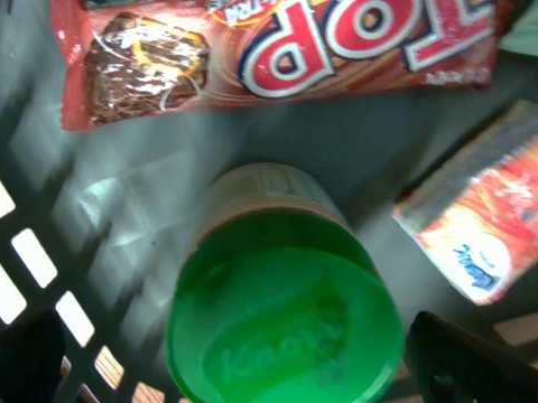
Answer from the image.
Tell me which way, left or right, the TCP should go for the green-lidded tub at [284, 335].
Right, I think.

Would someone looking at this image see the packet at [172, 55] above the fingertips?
Yes.

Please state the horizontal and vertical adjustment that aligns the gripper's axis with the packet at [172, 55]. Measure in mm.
Move 22 millimetres left and 62 millimetres up.

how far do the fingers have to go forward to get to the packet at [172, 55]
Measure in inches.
Estimated 2.9 inches.

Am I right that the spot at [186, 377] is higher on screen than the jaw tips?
No.

